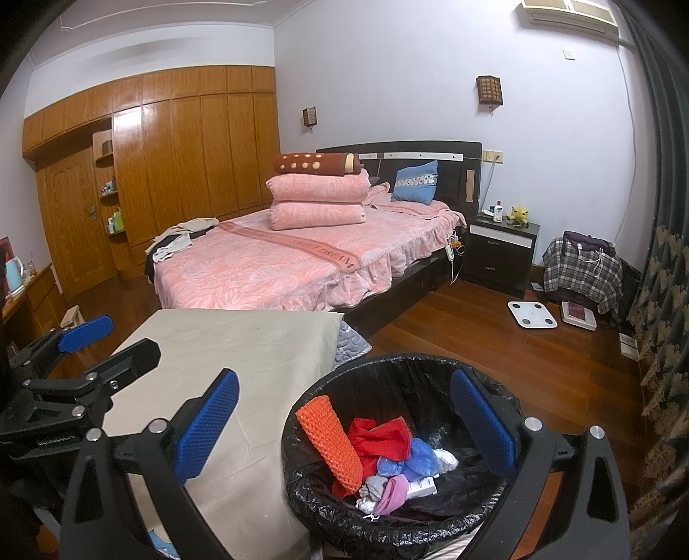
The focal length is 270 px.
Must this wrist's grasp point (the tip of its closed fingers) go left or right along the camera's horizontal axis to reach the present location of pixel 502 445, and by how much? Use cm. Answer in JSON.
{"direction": "right", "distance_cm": 5.4}

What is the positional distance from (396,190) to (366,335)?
132.3cm

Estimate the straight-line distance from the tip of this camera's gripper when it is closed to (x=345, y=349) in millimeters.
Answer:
555

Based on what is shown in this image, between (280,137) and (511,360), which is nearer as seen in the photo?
(511,360)

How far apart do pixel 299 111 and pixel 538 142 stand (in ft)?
9.334

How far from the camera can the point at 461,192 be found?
6.083ft

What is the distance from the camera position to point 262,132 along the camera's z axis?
122.26 inches

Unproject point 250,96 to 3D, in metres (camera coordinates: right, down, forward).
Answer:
(-1.305, -2.745, 2.741)

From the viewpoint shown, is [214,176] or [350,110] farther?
[214,176]

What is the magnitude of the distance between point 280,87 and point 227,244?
3.093 metres

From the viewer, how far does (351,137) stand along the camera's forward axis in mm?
2496

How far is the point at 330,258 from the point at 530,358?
1.095m

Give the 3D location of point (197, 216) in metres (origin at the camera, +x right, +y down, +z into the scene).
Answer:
(-1.887, -0.998, 2.906)

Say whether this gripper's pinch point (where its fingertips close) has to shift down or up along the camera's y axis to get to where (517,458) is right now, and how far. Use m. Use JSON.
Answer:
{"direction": "down", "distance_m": 0.018}

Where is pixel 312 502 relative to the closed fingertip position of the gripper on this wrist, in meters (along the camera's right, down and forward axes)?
(-0.036, 0.189, 0.090)

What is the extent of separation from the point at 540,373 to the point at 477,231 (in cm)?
103.2

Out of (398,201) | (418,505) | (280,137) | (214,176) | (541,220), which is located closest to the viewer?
(418,505)

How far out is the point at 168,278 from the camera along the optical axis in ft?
3.520

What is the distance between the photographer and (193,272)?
1.072m

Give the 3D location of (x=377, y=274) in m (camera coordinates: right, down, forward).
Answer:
(0.153, -0.091, 1.237)

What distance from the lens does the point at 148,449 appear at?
0.056 metres

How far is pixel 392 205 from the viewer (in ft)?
6.392

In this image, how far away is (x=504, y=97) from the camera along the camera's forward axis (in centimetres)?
130.3

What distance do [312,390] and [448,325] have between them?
1.170 meters

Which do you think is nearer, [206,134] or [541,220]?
[541,220]

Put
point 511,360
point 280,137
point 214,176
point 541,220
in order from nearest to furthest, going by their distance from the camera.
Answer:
point 511,360
point 541,220
point 214,176
point 280,137

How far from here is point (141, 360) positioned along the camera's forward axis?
0.358 ft
